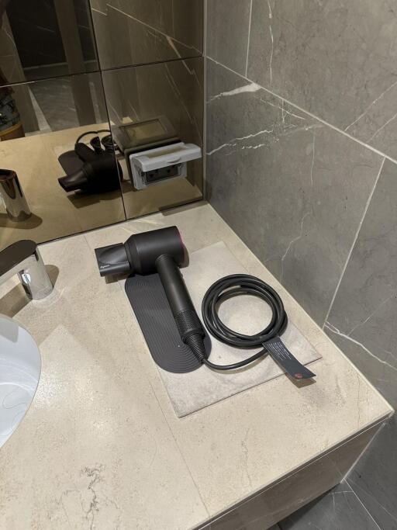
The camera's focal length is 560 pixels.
### Camera-to-black fabric tag range? Tell me briefly.
862 millimeters or so.

### How far does the camera sit from the hair dryer nozzle? Tell me briefly.
About 967 millimeters from the camera.

### Camera-to-black rubber mat range? Tell me briefly.
921 millimeters, roughly.

### Report the depth value at the black hair dryer at (167, 267). Tell me briefly.
Roughly 961 millimeters from the viewpoint.

### I want to know how far the black hair dryer at (167, 267) is from the black rubber mat at (160, 325). Tell me briefly.
Roughly 104 millimeters in a straight line.

